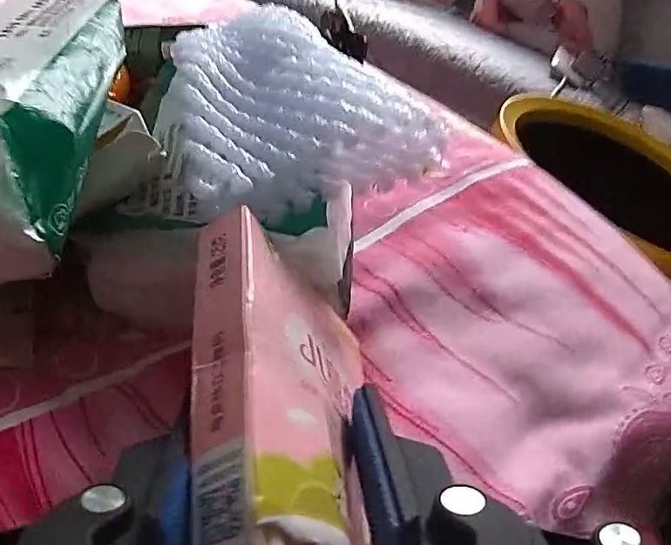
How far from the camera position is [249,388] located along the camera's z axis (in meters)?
0.092

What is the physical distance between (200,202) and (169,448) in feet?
0.277

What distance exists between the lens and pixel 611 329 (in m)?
0.215

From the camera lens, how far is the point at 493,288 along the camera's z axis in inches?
8.72

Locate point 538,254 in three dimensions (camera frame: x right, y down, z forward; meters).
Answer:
(0.098, -0.008, 0.245)

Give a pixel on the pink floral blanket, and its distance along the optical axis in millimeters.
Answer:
(504, 324), 207 millimeters

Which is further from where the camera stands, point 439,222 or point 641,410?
point 439,222

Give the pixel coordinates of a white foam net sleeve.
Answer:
(286,106)

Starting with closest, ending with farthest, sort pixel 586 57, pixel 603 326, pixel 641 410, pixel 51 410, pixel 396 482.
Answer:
pixel 396 482
pixel 51 410
pixel 641 410
pixel 603 326
pixel 586 57

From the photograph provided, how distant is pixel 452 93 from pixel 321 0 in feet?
1.277

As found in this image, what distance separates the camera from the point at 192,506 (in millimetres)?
79

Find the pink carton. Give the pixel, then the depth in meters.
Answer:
(277,393), 0.097 meters

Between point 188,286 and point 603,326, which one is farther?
point 603,326

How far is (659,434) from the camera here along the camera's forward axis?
0.177m

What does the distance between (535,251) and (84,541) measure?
0.756 ft

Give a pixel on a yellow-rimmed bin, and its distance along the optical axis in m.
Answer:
(626, 176), 0.533 m

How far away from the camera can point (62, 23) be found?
6.62 inches

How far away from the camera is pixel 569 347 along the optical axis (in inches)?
7.96

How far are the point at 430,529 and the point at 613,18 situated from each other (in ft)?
4.644

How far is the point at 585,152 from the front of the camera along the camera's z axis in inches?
21.28

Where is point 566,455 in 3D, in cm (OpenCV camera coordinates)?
(8.0, 6.2, 16.3)
